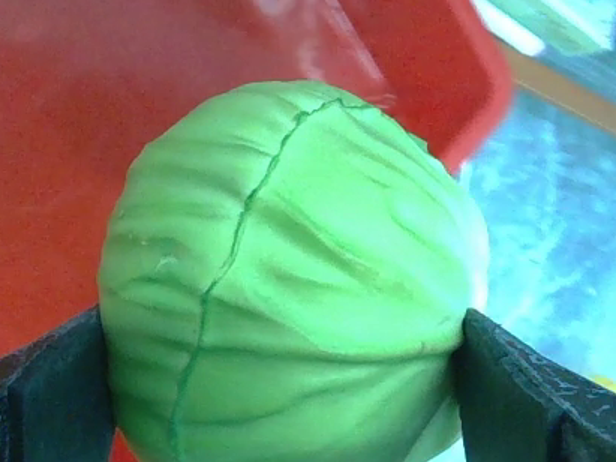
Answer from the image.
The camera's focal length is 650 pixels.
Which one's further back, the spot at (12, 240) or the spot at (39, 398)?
the spot at (12, 240)
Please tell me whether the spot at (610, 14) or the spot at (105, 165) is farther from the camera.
the spot at (610, 14)
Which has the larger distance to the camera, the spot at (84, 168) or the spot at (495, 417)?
the spot at (84, 168)
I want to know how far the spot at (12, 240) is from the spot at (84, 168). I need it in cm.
4.3 centimeters
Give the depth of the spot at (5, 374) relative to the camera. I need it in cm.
9.7 centimeters
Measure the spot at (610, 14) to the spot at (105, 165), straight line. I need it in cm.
32.7 centimeters
